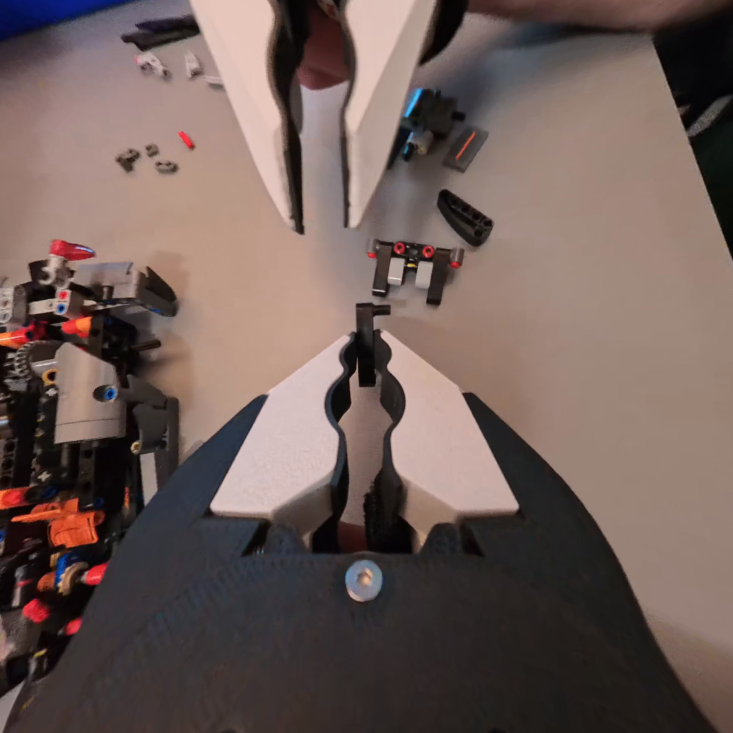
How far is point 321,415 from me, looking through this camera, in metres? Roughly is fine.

about 0.09 m

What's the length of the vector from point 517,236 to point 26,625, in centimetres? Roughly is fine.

about 30 cm

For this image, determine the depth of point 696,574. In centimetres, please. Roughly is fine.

about 14 cm

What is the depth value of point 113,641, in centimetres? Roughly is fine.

about 5 cm

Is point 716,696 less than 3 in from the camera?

no

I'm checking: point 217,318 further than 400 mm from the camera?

no

